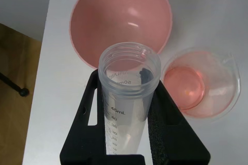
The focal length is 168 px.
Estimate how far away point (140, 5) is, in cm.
28.9
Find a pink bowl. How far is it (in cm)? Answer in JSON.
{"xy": [100, 21], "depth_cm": 30.4}
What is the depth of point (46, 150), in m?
0.333
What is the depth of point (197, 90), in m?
0.277
